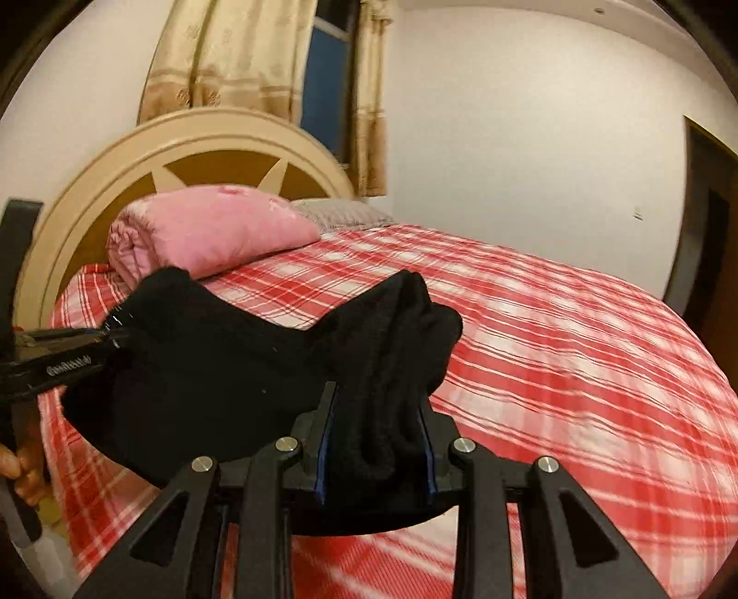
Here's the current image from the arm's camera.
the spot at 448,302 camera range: 2 ft
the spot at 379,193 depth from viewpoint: 6 ft
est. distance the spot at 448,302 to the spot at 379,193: 5 ft
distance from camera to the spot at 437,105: 5 ft
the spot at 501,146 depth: 5 ft
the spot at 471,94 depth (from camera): 4 ft
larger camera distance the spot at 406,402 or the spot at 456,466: the spot at 406,402
